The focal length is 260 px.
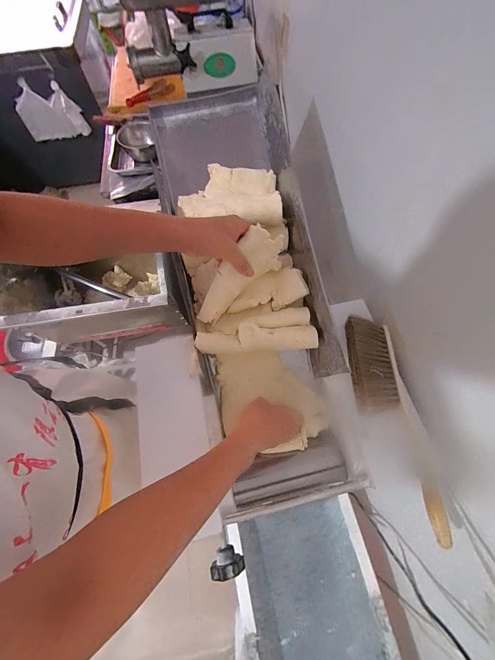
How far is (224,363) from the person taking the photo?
0.571 meters

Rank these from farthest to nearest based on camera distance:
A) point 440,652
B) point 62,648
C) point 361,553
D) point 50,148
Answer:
point 50,148, point 361,553, point 440,652, point 62,648

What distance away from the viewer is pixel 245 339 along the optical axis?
484mm

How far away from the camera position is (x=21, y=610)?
0.613 feet

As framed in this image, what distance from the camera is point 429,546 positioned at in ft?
1.840

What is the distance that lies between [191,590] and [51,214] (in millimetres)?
1579

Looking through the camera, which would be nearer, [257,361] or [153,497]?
[153,497]

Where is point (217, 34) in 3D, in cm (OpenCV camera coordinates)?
(-8.9, -87.2, 77.4)

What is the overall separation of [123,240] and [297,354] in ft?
1.321

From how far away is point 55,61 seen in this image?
4.759 ft

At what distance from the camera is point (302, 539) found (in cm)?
77.4

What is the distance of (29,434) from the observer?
0.903ft

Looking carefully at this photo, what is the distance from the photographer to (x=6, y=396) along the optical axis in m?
0.265

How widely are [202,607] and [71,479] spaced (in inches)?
52.21

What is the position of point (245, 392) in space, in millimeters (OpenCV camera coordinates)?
(-4, 132, 555)

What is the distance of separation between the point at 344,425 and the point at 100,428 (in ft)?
1.468

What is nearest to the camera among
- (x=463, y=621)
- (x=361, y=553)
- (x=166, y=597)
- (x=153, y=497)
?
(x=153, y=497)

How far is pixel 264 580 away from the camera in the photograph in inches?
29.62

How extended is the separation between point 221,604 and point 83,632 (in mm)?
1360

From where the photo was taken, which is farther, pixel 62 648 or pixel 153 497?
pixel 153 497

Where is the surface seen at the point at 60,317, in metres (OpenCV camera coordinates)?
(-0.535, -0.036, 0.750)

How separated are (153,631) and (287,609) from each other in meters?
0.884

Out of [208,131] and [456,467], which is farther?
[208,131]
